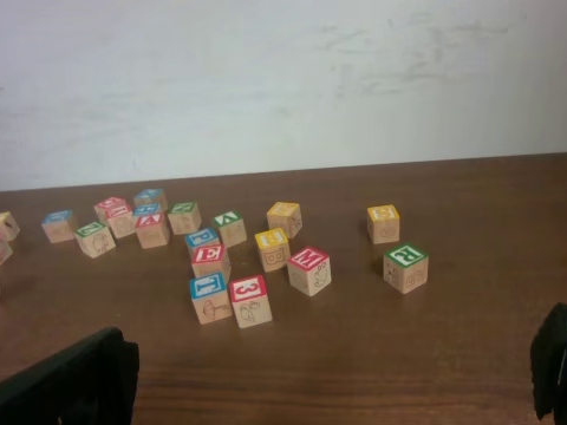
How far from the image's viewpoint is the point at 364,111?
57.1 centimetres

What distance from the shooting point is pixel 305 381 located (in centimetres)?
28.3

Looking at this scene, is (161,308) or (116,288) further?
(116,288)

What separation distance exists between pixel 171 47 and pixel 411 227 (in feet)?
1.376

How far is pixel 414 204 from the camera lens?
48.3cm

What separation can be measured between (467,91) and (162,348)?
0.513 meters

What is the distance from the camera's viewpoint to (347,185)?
558 mm

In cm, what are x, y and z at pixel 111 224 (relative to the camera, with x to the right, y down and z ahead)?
(-21.6, 1.6, 50.3)

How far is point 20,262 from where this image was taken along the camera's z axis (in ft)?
1.626

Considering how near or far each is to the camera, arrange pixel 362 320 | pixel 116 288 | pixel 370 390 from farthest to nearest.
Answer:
pixel 116 288, pixel 362 320, pixel 370 390

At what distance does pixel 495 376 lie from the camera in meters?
0.259

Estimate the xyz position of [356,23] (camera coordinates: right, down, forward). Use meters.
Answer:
(0.100, -0.258, 0.511)

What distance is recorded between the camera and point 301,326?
1.088 feet

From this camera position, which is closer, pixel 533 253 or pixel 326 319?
pixel 326 319

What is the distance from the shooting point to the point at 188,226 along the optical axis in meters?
0.492

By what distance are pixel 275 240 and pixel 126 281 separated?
169mm

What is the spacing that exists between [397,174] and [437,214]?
13.2 cm

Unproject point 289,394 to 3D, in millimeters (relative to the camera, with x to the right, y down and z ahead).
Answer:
(5, 131, 275)

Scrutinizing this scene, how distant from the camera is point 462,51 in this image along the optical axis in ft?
1.675

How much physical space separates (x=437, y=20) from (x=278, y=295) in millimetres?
418

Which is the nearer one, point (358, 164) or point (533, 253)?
point (533, 253)

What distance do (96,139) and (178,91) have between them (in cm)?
17.2

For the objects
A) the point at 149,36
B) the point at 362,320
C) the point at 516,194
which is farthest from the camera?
the point at 149,36
